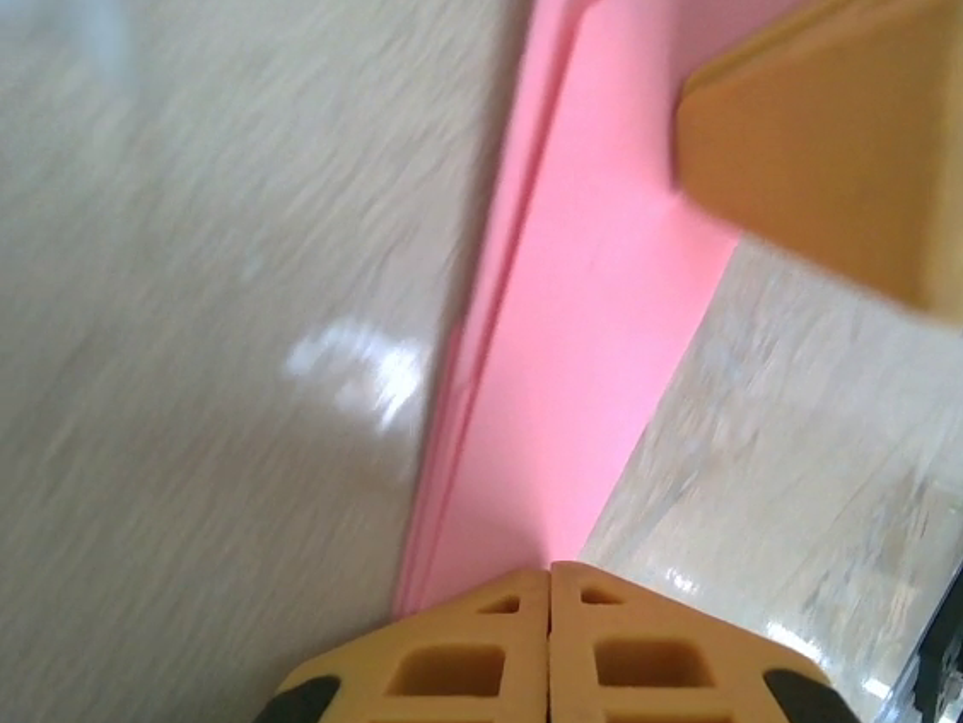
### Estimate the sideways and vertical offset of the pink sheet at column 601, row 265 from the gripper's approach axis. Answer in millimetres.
7mm right, 44mm up

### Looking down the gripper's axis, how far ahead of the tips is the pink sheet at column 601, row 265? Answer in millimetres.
14mm

